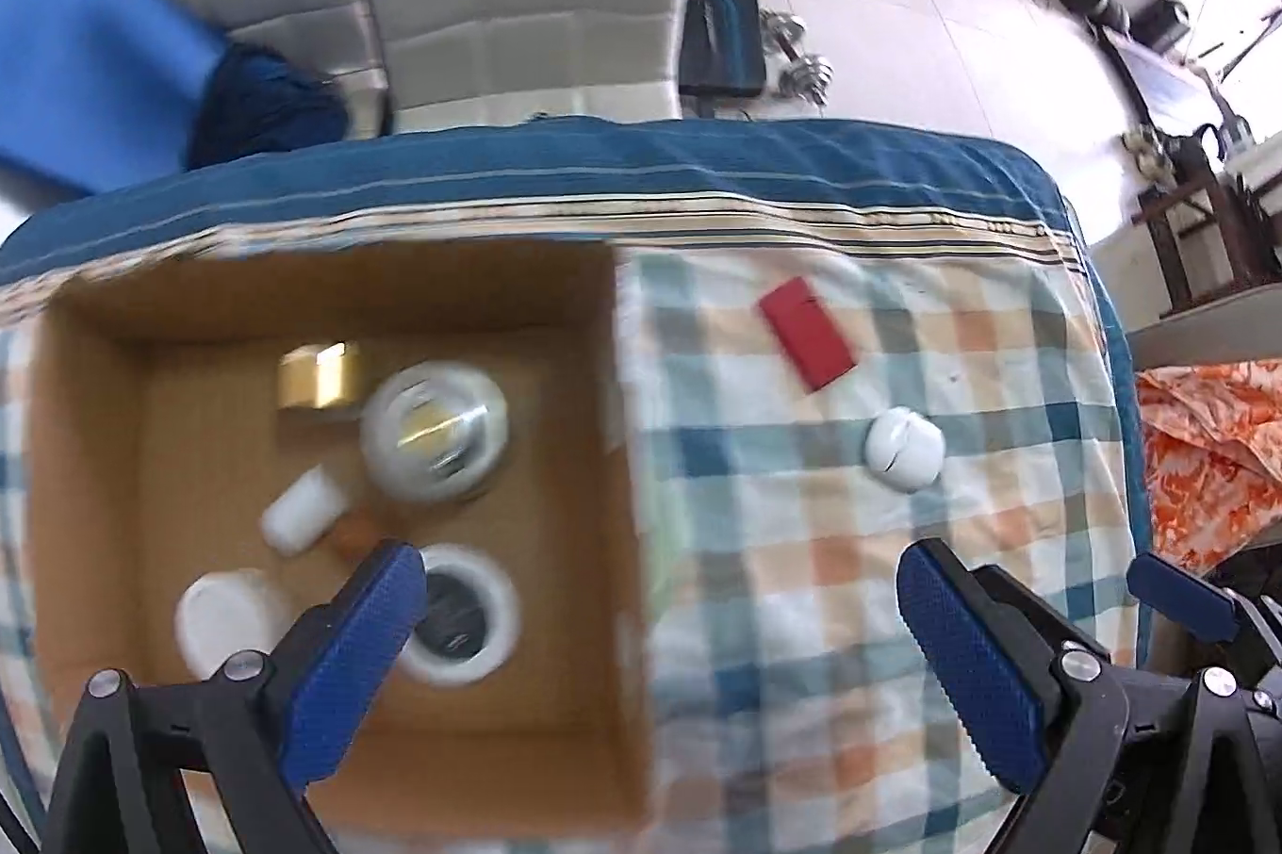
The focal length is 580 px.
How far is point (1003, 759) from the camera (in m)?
0.063
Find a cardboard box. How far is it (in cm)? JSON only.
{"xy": [159, 437], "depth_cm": 27.1}
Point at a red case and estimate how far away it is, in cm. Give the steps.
Pixel: (808, 335)
Edge pixels: (779, 287), (835, 379)
Span in pixels = sqrt((835 - 779)^2 + (379 - 287)^2) = 108 px
Real span ≈ 6.8 cm
Depth = focal length * real span / span in pixels = 580 * 6.8 / 108 = 36.5 cm
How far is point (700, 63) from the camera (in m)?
1.154
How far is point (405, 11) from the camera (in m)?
0.543
